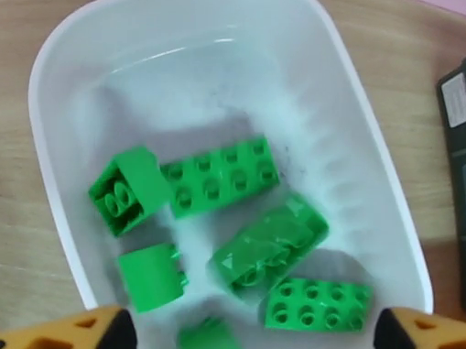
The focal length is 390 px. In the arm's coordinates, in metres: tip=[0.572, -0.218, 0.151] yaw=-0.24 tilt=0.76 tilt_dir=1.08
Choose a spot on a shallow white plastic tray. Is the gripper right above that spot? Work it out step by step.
Shallow white plastic tray: at (58, 63)
Spot straight below the gripper: (202, 276)
Offset right in the picture ≈ -0.083 m
Offset up in the picture ≈ 0.105 m
Picture right, in the arm's axes = (cos(yaw), sin(yaw)) = (cos(-0.24), sin(-0.24)) = (0.971, -0.238)
Picture up, in the arm's axes = (-sin(yaw), cos(yaw)) = (0.238, 0.971)
Move = offset right · picture right + offset up · picture up = -0.083 · (0.971, -0.238) + 0.105 · (0.238, 0.971) = (-0.056, 0.122) m
New position = tip + move = (0.572, -0.218) + (-0.056, 0.122) = (0.516, -0.096) m
Length of the move = √((-0.056)² + 0.122²) = 0.134 m
Lined up (within 0.02 m)? 0.134 ≥ 0.02, so no
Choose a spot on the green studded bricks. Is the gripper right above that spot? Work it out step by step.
Green studded bricks: at (222, 174)
Spot straight below the gripper: (202, 276)
Offset right in the picture ≈ 0.008 m
Offset up in the picture ≈ 0.059 m
Picture right, in the arm's axes = (cos(yaw), sin(yaw)) = (cos(-0.24), sin(-0.24)) = (0.971, -0.238)
Picture up, in the arm's axes = (-sin(yaw), cos(yaw)) = (0.238, 0.971)
Move = offset right · picture right + offset up · picture up = 0.008 · (0.971, -0.238) + 0.059 · (0.238, 0.971) = (0.022, 0.055) m
New position = tip + move = (0.572, -0.218) + (0.022, 0.055) = (0.594, -0.163) m
Length of the move = √(0.022² + 0.055²) = 0.059 m
Lined up (within 0.02 m)? 0.059 ≥ 0.02, so no
